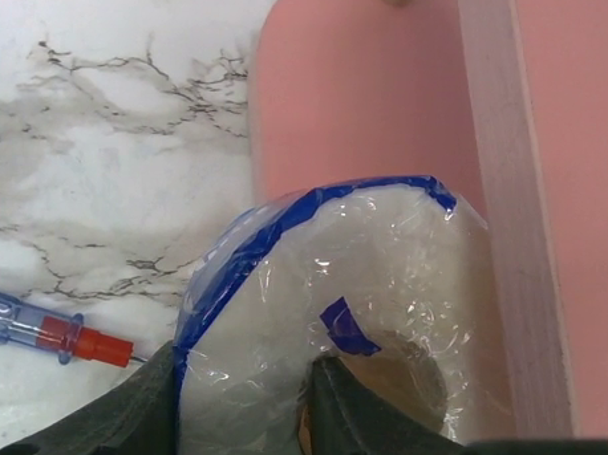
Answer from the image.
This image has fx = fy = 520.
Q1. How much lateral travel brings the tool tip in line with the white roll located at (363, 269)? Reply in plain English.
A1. To be in line with the white roll located at (363, 269), the fingertips should slide 28 millimetres right.

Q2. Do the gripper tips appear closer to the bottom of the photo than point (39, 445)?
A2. No.

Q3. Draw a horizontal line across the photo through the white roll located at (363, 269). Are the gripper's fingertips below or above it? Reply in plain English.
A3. The gripper's fingertips appear below the white roll located at (363, 269) in the photo.

